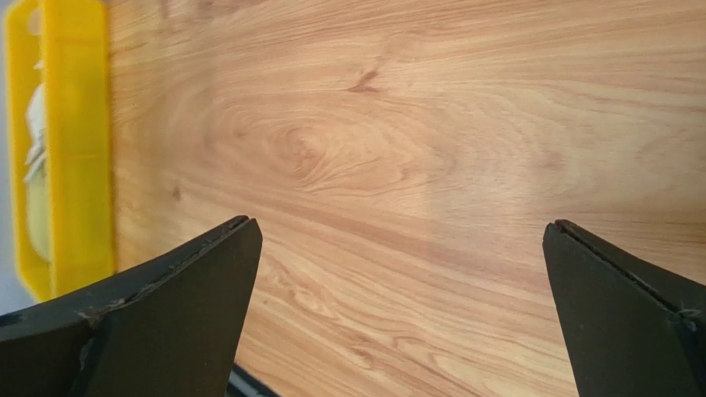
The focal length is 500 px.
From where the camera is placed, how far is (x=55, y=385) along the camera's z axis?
0.071 m

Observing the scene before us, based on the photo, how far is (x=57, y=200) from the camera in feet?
1.838

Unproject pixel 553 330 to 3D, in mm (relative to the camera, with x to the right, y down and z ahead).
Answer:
(76, 50, 186)

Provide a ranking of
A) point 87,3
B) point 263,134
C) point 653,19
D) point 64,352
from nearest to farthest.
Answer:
point 64,352, point 653,19, point 263,134, point 87,3

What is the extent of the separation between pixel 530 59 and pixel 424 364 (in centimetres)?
14.7

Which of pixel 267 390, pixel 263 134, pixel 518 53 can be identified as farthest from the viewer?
pixel 267 390

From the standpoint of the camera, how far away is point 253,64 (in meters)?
0.341

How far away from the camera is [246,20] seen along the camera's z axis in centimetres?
34.3

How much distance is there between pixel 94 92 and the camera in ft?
1.888

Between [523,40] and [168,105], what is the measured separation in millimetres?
359

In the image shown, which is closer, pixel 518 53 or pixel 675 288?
pixel 675 288

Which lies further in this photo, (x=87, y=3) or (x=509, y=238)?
(x=87, y=3)

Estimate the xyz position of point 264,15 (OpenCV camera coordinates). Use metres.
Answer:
(-0.056, -0.118, 0.324)

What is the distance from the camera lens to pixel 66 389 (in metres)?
0.073

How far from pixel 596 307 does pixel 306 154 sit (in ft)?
0.709

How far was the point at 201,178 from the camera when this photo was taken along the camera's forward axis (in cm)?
41.6

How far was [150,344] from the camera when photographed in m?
0.094

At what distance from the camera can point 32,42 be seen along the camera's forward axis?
2.306ft

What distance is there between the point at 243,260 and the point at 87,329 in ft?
0.217

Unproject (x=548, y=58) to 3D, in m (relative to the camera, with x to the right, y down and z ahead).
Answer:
(0.072, -0.052, 0.177)

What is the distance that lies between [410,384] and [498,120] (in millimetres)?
136

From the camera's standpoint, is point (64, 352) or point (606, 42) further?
point (606, 42)

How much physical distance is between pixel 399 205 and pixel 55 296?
19.07 inches
